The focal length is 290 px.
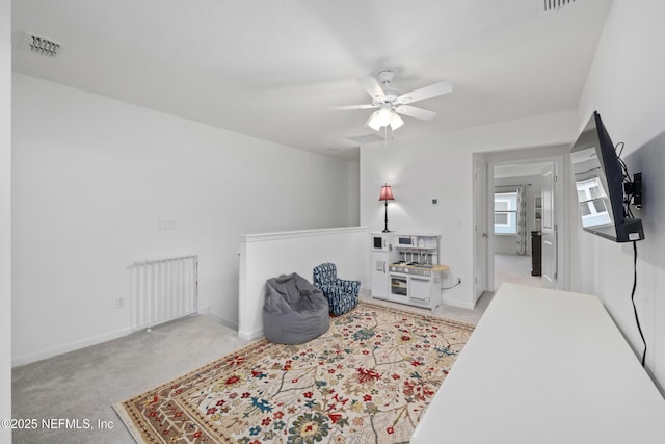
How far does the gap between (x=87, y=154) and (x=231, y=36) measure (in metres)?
2.03

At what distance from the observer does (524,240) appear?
8414mm

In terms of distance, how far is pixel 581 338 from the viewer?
124cm

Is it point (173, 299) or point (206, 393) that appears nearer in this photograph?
point (206, 393)

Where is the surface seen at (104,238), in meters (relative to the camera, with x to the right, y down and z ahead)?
(-2.33, 0.17, 2.92)

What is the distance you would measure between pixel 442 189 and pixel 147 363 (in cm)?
398

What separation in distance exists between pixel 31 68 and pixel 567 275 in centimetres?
621

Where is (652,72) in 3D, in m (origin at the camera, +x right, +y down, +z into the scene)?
(1.19, -0.56, 1.06)

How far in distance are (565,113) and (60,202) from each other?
537 centimetres

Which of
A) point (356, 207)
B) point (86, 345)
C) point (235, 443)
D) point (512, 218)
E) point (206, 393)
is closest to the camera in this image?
point (235, 443)

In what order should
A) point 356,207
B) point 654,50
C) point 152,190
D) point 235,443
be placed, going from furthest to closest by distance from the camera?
point 356,207 → point 152,190 → point 235,443 → point 654,50

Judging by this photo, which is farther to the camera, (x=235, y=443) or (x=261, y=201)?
(x=261, y=201)

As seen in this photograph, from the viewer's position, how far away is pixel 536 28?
6.00 ft

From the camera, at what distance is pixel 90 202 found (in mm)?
2836

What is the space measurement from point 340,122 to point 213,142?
1756 mm

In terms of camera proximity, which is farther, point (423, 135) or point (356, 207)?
point (356, 207)

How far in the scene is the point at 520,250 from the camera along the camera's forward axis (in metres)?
8.48

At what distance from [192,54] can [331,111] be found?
5.12ft

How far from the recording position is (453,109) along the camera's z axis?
127 inches

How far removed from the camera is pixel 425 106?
10.4ft

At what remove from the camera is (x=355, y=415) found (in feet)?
6.03

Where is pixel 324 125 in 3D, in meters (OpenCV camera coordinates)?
(-0.10, -1.29, 3.81)

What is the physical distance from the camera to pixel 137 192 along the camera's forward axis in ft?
10.4
